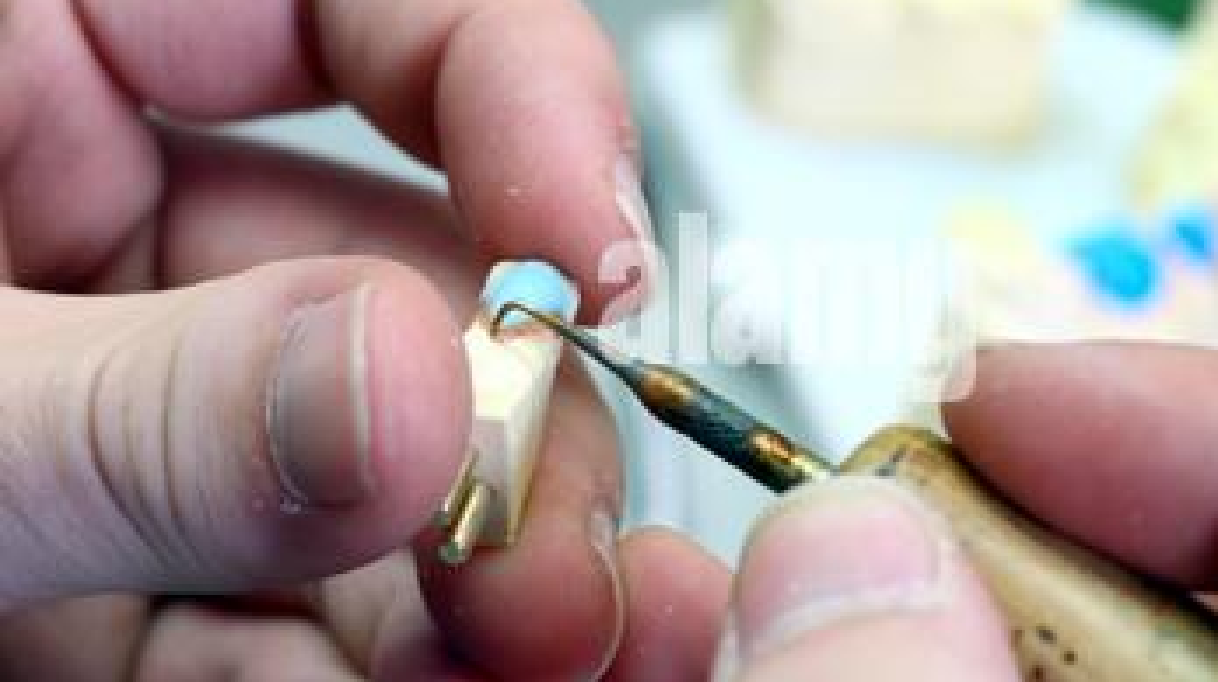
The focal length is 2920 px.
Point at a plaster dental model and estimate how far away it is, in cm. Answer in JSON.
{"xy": [897, 22], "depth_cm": 33.6}
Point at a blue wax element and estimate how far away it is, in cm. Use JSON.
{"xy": [530, 292], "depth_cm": 19.9}
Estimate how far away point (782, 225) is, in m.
0.325
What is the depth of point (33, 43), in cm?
23.3
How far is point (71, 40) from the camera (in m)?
0.236
